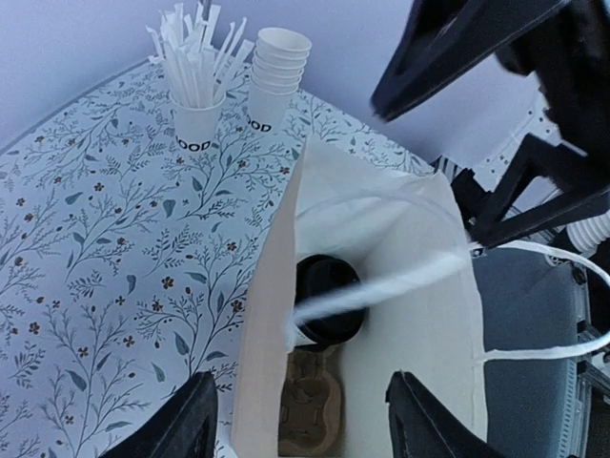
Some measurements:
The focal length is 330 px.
> depth of point (161, 244)
Approx. 422 mm.
> depth of point (356, 381)
Approx. 288 mm.
> depth of point (332, 373)
Approx. 323 mm.
